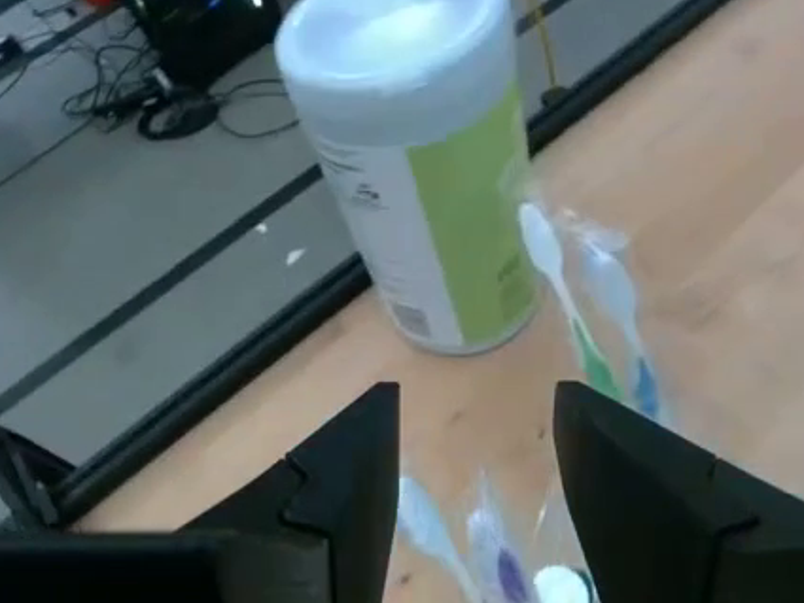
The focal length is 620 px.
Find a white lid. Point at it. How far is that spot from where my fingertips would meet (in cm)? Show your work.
Where the fingertips would meet: pixel (474, 402), depth: about 11.0 cm
White lid: pixel (398, 33), depth: about 25.1 cm
Ahead = object depth - fingertip depth = 25.1 - 11.0 = 14.1 cm
Right of the fingertips: about -1.8 cm
Down from the fingertips: about -12.7 cm
Straight-line distance = sqrt(ahead^2 + right^2 + down^2) = sqrt(14.1^2 + (-1.8)^2 + (-12.7)^2) = 19.1 cm
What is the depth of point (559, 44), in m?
1.974
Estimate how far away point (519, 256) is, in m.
0.347
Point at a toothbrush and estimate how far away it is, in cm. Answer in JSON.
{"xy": [540, 239], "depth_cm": 26.7}
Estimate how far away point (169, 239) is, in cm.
189.0
